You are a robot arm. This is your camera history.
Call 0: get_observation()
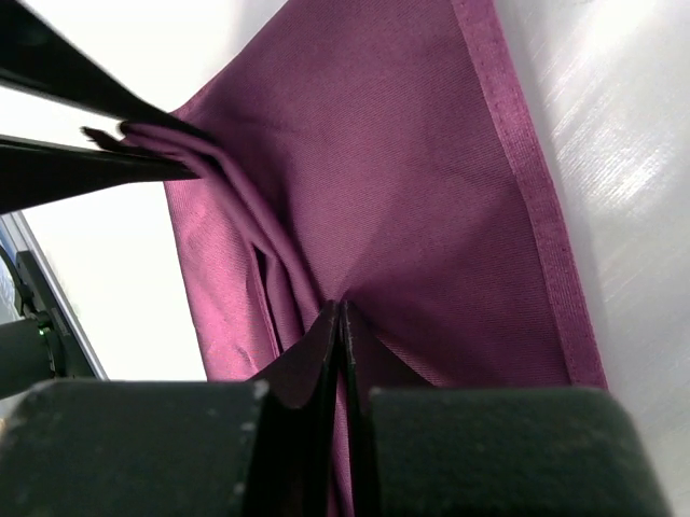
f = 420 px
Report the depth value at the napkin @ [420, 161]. approximately 12.1 cm
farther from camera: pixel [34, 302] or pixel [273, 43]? pixel [34, 302]
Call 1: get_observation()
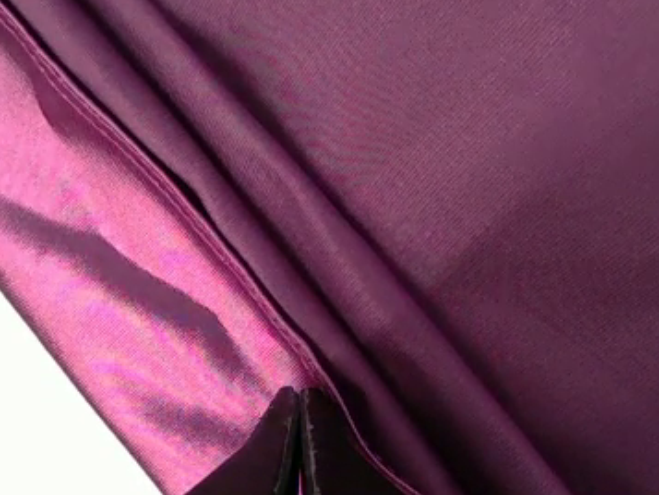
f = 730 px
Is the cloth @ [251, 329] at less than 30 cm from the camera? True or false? true
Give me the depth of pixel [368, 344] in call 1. approximately 13.6 cm
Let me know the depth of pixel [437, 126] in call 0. approximately 11.6 cm
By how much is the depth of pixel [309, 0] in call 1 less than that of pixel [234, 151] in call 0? 3.7 cm
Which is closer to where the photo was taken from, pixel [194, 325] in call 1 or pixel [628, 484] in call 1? pixel [628, 484] in call 1
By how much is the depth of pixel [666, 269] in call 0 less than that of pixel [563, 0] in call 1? 2.2 cm
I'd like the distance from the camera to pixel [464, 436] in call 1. approximately 13.0 cm
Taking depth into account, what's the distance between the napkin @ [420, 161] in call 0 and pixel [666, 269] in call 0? approximately 6.4 cm
